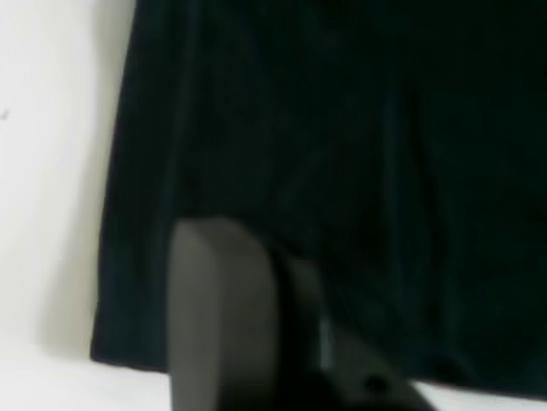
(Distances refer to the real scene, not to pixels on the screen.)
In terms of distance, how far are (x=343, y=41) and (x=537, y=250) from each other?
0.074 m

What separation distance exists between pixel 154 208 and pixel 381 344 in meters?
0.066

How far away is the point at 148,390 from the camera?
0.174 m

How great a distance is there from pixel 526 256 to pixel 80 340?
0.114 meters

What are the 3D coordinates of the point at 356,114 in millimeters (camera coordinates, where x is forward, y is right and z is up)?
(204, 20, 23)

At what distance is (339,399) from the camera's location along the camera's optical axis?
8.6 cm

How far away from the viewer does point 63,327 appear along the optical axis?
6.86 inches

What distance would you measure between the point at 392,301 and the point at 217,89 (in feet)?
0.235

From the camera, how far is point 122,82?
7.80 inches

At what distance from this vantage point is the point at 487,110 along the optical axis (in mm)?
212

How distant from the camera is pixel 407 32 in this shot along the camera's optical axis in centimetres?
21.6

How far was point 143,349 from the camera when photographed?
0.176 metres

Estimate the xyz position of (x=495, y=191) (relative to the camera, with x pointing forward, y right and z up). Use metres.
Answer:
(0.205, 0.054, 0.002)

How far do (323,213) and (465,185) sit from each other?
1.47 inches

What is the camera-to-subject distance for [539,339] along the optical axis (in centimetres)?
19.4

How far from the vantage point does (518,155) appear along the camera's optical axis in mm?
209

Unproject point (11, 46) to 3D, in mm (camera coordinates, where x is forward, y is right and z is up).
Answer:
(196, -72, 45)

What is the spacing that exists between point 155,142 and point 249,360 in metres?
0.116
